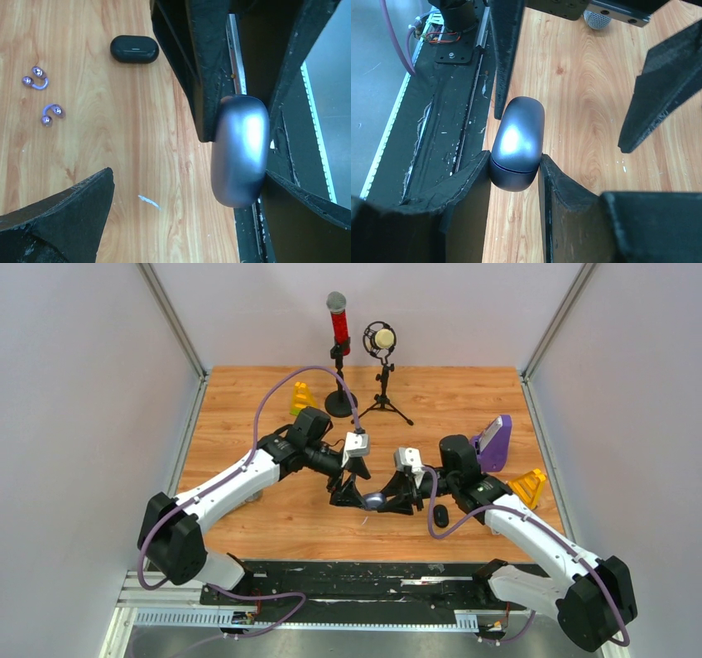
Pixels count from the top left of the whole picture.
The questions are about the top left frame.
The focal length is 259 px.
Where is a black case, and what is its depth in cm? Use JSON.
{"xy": [134, 49], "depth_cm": 34.7}
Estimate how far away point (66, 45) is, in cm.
35.2
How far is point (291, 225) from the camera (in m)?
0.106
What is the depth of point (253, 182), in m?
0.132
